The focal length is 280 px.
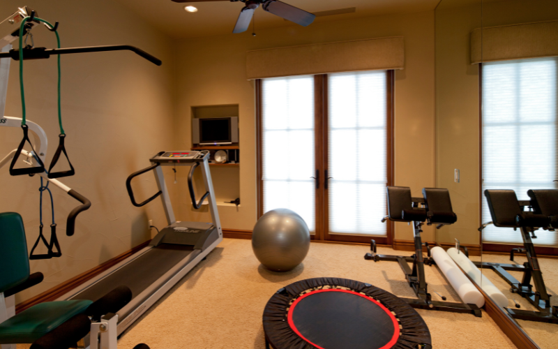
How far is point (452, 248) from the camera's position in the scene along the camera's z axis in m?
3.29

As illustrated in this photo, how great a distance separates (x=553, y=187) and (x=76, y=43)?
409 centimetres

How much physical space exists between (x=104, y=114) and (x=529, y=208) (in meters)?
3.95

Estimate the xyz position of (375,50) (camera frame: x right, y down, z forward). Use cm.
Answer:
(130, -167, 383)

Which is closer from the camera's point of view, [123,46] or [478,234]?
[123,46]

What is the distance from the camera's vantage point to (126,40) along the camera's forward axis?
11.7ft

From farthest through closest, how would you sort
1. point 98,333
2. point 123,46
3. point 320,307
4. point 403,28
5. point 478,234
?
point 403,28 → point 478,234 → point 320,307 → point 123,46 → point 98,333

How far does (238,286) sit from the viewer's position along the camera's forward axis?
9.53 ft

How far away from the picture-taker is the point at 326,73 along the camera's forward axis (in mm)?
4086

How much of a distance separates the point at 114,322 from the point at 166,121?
3686mm

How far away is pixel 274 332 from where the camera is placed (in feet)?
5.65

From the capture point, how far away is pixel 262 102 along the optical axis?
438 centimetres

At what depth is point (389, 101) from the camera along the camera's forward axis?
395 cm

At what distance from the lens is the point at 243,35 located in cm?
436

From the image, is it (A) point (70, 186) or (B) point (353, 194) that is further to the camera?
(B) point (353, 194)

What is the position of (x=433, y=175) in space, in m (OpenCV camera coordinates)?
(2.09, 0.01, 3.84)

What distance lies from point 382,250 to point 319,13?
3224 millimetres

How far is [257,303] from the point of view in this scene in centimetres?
258

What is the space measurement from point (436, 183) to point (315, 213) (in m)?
1.68

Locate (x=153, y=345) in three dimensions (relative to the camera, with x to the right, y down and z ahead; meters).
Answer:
(-0.89, 1.22, 2.02)

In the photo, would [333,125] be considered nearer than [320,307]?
No

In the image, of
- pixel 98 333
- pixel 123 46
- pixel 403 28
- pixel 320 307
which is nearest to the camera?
pixel 98 333

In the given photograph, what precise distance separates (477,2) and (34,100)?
13.0ft
